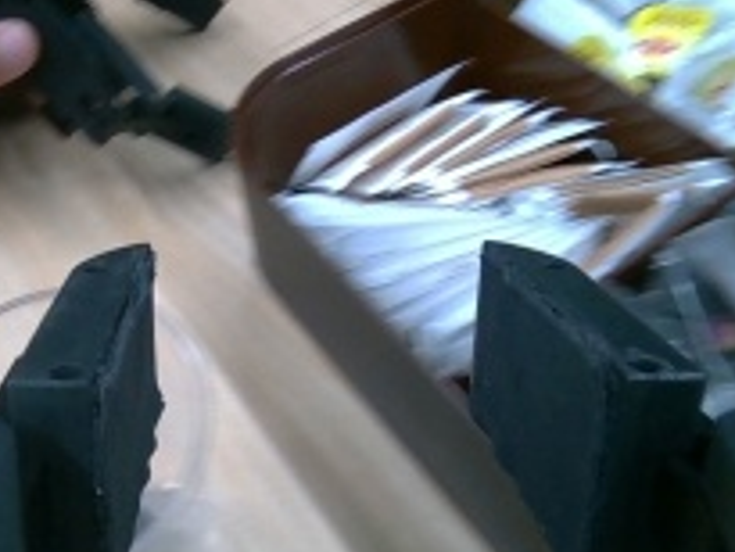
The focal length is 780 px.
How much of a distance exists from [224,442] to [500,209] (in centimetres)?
11.4

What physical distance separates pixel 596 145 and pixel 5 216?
0.230 metres

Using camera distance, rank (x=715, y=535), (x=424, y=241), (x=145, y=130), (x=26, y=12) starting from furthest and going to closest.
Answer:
(x=145, y=130), (x=26, y=12), (x=424, y=241), (x=715, y=535)

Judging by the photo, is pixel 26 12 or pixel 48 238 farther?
pixel 48 238

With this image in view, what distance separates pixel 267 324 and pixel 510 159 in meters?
0.101

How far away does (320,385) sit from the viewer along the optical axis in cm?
26.4

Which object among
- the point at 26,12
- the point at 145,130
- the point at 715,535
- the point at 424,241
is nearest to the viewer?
the point at 715,535

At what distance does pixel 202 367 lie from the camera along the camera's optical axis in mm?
261

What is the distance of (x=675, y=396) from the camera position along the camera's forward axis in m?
0.076

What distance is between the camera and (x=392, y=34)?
29.0 cm

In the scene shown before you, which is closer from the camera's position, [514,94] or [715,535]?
[715,535]

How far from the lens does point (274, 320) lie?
0.279 m

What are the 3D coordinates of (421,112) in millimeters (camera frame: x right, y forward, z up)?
(18, 286, 59)

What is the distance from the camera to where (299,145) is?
0.282m

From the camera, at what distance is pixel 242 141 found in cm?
24.8

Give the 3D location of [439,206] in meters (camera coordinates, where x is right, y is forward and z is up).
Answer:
(0.021, 0.248, 0.022)

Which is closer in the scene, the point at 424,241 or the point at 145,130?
the point at 424,241

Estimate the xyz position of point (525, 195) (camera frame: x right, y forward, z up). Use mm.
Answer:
(46, 242, 24)

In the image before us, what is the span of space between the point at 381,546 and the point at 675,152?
0.507 ft

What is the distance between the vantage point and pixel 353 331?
23.2 centimetres

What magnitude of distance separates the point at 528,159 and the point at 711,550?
0.205 metres

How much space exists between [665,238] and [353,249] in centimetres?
8.7

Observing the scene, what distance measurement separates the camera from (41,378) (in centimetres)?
6.8
